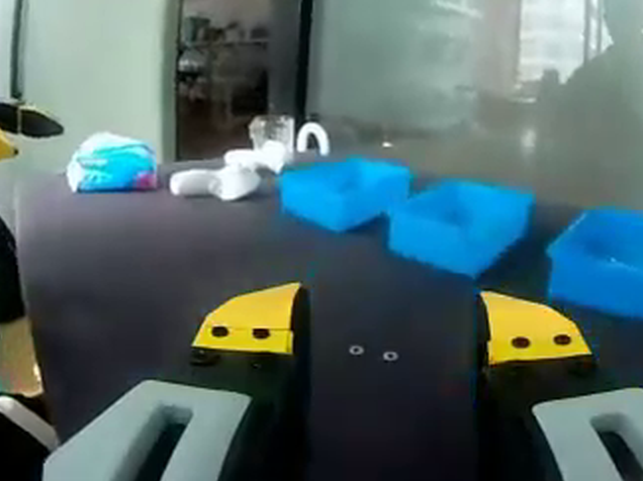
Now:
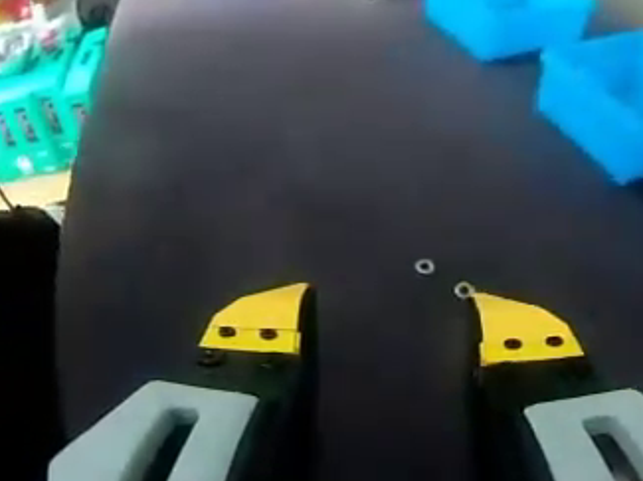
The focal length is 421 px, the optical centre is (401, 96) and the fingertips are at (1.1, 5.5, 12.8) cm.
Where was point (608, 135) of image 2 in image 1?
[452, 246]
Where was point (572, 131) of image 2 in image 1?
[425, 256]
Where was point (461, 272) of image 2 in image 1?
[384, 347]
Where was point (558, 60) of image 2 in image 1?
[400, 212]
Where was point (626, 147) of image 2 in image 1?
[468, 248]
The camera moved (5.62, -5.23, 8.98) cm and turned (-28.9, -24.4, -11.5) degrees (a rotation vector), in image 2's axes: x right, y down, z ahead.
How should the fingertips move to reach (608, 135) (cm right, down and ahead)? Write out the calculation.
Match in image 1: (452, 246)
Lens distortion: too large to triangulate
Depth ≈ 27.3 cm
Right of the camera ≈ 14.7 cm
Down from the camera ≈ 2.8 cm
From the fingertips = (right, down, depth) - fingertips = (14.7, 2.8, 27.3) - (1.1, 5.5, 12.8) = (13.6, -2.7, 14.5) cm
Between the fingers? no
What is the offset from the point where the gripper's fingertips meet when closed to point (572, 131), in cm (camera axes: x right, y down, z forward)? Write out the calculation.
Match in image 1: (425, 256)
Lens distortion: too large to triangulate
Depth ≈ 30.5 cm
Right of the camera ≈ 13.2 cm
Down from the camera ≈ 2.7 cm
From the fingertips = (right, down, depth) - fingertips = (13.2, 2.7, 30.5) - (1.1, 5.5, 12.8) = (12.1, -2.8, 17.7) cm
Between the fingers? no
